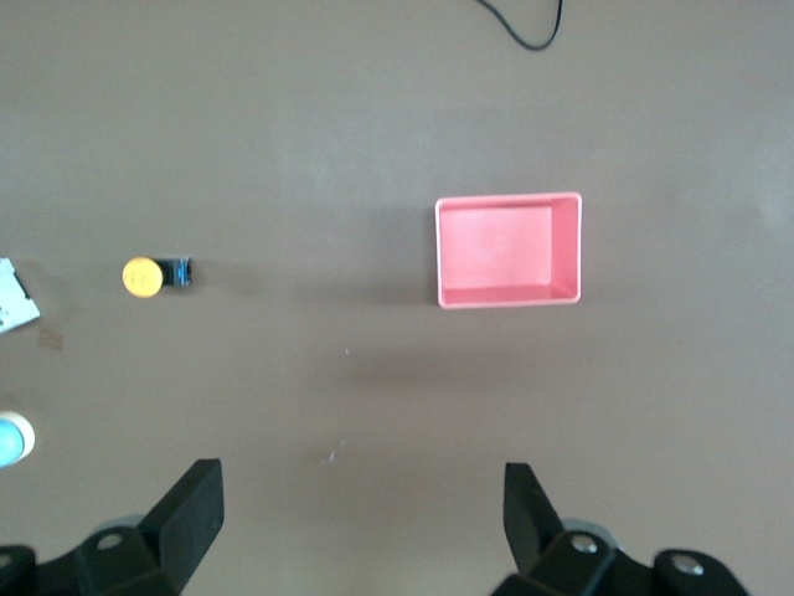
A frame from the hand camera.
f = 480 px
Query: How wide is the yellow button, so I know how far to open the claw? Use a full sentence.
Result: The true width of the yellow button is 0.038 m.
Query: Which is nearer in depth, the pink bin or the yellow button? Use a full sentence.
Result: Of the pink bin and the yellow button, nearest the camera position is the yellow button.
